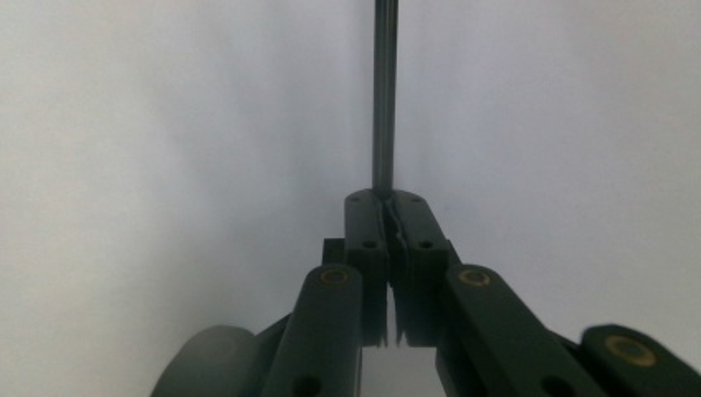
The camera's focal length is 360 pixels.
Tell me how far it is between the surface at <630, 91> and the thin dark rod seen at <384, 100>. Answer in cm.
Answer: Just about 8.0 cm.
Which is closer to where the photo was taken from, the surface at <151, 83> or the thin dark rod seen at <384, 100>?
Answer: the thin dark rod seen at <384, 100>
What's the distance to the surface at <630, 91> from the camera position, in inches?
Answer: 4.4 in.
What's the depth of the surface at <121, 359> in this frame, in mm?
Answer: The surface at <121, 359> sits about 136 mm away.
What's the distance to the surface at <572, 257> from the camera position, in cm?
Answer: Estimated at 12.0 cm.
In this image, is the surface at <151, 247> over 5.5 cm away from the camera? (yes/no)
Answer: Yes.
